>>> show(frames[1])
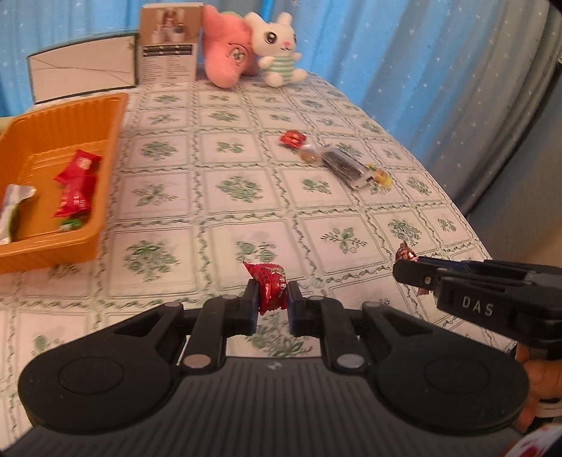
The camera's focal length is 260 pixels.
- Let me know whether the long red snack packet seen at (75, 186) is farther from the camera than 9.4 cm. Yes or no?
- Yes
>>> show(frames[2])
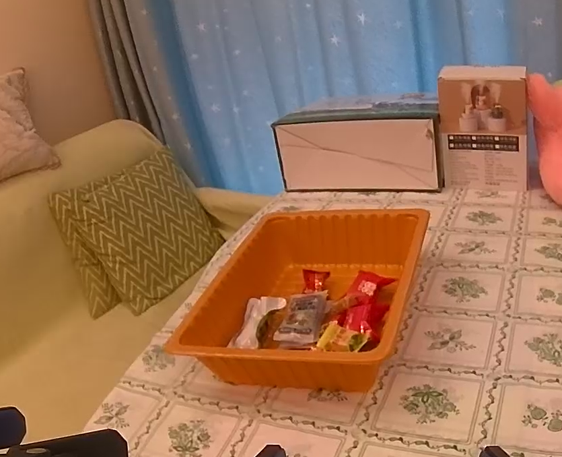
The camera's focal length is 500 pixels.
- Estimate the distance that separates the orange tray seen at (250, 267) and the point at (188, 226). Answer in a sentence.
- Taking depth into account, the orange tray seen at (250, 267) and the point at (188, 226) are 90.2 cm apart.
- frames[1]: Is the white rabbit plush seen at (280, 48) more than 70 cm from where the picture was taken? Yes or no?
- No
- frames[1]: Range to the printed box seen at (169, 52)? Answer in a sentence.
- The picture puts the printed box seen at (169, 52) at a depth of 44.6 cm.
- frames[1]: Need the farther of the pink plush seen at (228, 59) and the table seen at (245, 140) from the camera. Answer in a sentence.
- Of the pink plush seen at (228, 59) and the table seen at (245, 140), the one farther from the camera is the pink plush.
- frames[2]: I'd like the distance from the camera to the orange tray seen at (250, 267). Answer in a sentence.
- The orange tray seen at (250, 267) lies at roughly 59.9 cm from the camera.
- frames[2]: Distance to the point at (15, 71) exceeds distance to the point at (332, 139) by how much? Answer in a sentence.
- From the viewpoint, the point at (15, 71) is farther than the point at (332, 139) by approximately 65.2 cm.
